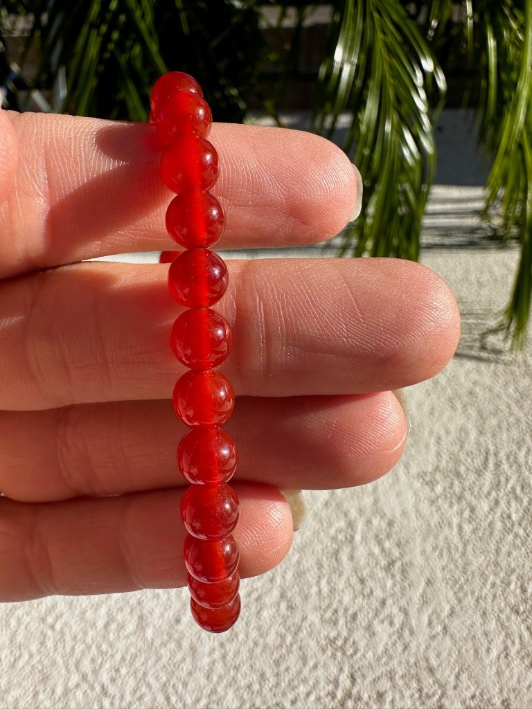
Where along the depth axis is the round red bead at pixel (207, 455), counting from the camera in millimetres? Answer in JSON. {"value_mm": 134}
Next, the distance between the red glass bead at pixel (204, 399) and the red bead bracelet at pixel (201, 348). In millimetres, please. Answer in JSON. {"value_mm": 7}
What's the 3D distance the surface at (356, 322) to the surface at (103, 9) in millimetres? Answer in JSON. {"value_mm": 91}
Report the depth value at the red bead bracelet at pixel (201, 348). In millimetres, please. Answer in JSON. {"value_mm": 131}
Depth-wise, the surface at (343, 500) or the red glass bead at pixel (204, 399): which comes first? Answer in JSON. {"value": "red glass bead at pixel (204, 399)"}
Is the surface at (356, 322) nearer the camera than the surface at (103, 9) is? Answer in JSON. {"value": true}
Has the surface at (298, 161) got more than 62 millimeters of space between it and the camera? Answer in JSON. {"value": true}
